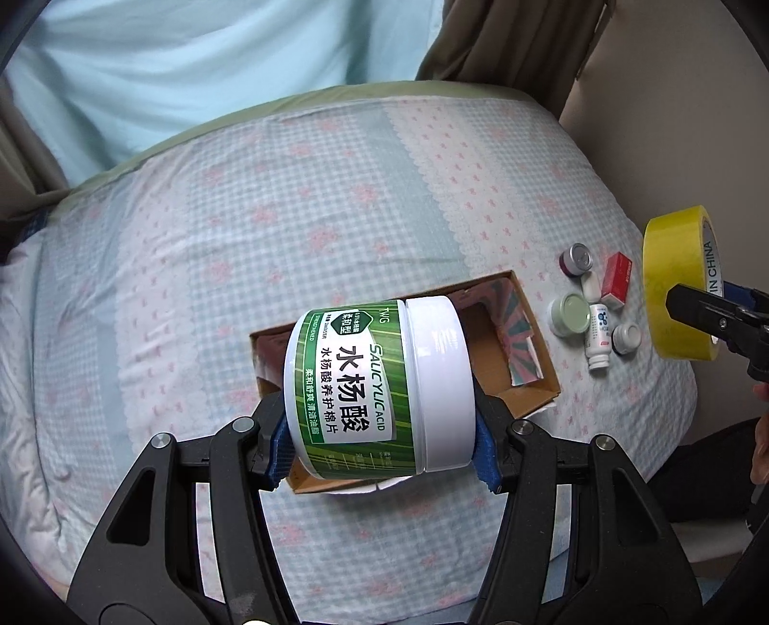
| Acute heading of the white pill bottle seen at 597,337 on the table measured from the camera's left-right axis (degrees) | 87 |
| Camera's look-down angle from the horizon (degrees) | 73 |
